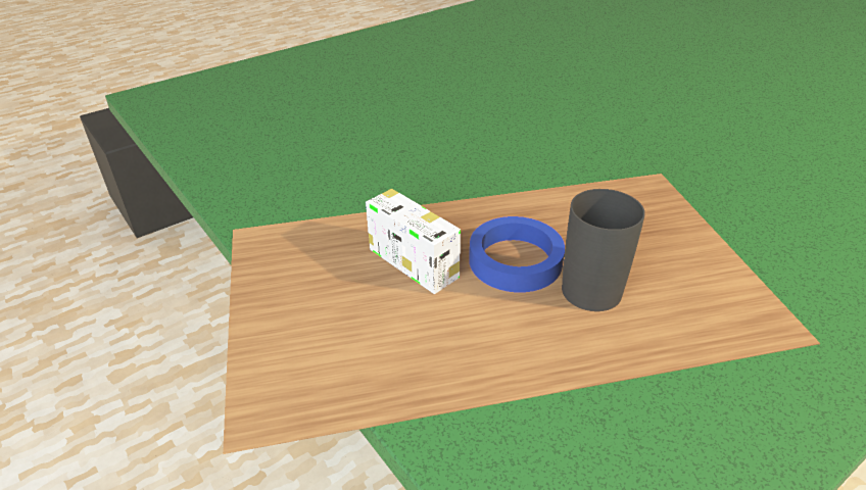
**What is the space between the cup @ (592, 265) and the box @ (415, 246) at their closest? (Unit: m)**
0.105

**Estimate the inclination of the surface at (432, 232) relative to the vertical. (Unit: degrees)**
90

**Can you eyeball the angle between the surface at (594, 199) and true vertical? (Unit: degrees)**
0

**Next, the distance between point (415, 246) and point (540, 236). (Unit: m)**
0.153

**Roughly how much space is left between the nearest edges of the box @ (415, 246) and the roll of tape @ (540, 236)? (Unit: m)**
0.018

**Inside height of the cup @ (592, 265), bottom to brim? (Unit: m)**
0.098

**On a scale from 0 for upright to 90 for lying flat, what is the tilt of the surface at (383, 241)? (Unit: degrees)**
0

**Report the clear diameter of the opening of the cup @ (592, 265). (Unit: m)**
0.065

